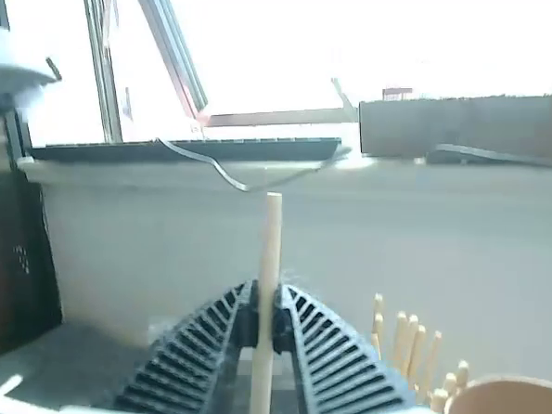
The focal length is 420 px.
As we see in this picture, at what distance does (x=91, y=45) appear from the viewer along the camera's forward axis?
2.300 feet

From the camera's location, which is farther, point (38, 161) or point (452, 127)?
point (38, 161)

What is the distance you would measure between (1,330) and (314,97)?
2.207 ft

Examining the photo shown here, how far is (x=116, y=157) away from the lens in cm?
54.0

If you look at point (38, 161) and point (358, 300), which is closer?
point (358, 300)

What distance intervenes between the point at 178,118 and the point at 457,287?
2.325 feet

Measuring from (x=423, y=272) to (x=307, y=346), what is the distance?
0.34 metres

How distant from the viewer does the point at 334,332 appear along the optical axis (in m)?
0.11

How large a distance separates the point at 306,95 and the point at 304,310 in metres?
0.79

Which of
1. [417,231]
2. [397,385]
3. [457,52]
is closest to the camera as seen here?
[397,385]

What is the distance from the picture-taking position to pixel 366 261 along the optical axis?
43.7 centimetres

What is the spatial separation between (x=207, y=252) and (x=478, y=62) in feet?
1.77

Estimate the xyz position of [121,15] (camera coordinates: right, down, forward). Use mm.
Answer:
(-270, -335, 750)

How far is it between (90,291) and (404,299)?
1.628 ft

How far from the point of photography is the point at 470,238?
0.38 m

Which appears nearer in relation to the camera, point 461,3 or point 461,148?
point 461,148

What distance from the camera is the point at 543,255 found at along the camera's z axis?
1.164 ft

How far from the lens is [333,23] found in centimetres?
74.0

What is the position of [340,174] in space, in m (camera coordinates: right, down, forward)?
(0.062, -0.031, 0.404)

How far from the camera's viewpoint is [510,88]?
691mm

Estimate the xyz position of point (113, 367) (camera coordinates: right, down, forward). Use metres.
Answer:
(-0.230, 0.227, 0.603)

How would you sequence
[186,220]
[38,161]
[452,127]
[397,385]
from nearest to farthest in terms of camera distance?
[397,385], [452,127], [186,220], [38,161]

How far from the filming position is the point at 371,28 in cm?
72.1
